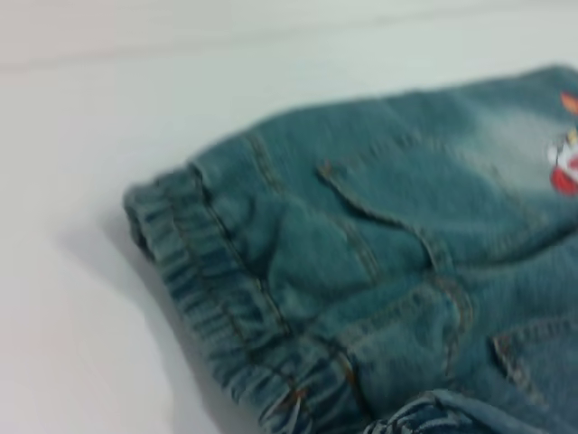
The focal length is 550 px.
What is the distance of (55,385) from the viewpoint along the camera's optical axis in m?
0.23

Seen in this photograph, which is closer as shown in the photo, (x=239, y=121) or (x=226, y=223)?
(x=226, y=223)

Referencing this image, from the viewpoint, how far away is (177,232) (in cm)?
27.9

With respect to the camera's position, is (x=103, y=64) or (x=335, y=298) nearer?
(x=335, y=298)

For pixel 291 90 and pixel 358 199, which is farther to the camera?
pixel 291 90

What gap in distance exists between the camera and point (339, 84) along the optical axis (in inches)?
16.52

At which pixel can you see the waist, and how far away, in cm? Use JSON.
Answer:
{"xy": [209, 289], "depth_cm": 26.6}

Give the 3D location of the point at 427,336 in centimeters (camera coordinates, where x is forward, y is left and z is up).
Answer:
(26.2, -6.8, -5.5)

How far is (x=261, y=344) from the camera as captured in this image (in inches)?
9.91

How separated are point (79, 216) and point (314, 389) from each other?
0.15 meters

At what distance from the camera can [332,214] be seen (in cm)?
30.5

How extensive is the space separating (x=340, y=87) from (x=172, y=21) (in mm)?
136

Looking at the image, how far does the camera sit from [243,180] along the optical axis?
30.6 cm

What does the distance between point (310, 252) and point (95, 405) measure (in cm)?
12.1

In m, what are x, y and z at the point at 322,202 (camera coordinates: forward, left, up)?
(0.311, -0.023, 0.010)

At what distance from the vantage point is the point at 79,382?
23.6 centimetres

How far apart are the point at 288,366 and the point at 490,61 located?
0.40 m

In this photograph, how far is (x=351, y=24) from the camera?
0.49 meters
